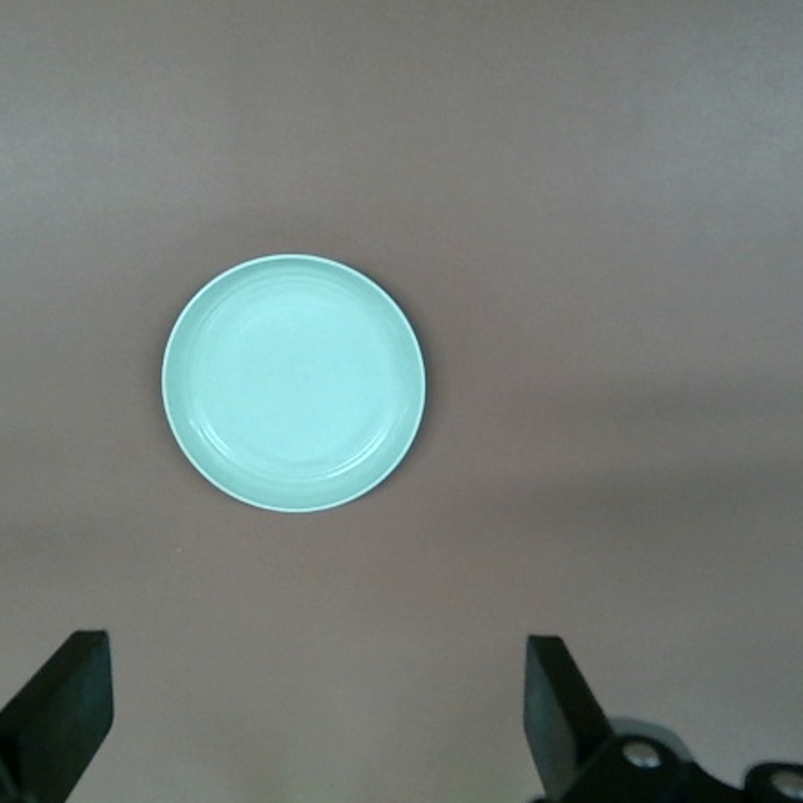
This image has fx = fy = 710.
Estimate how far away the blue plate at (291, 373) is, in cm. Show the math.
True size ~ 19.9 cm
Opposite edges: (162, 383), (424, 383)
Size in pixels = 424 - 162 = 262 px
Distance = focal length * true size / size in pixels = 710 * 19.9 / 262 = 53.9 cm
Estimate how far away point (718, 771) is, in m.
0.64
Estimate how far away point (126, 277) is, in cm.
53.9
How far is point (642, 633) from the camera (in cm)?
60.7
